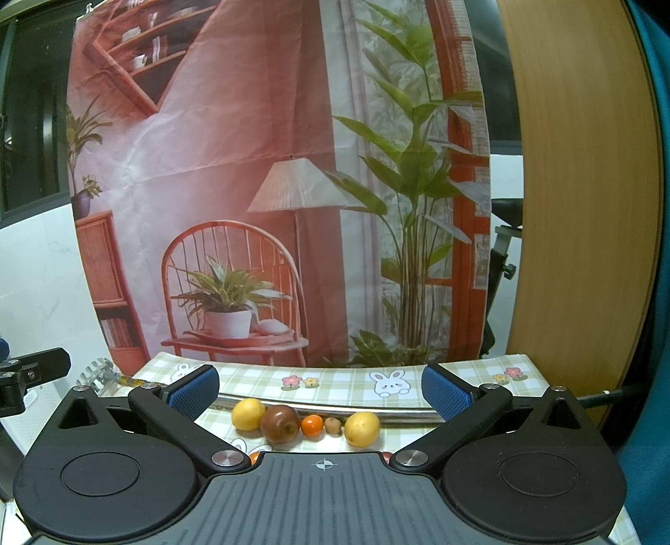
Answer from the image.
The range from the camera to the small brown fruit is 18.7 in.
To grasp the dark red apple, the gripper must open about 2.5 in.
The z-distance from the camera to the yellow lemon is 18.8 in.
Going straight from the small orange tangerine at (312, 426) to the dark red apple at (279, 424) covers 2.2 in.
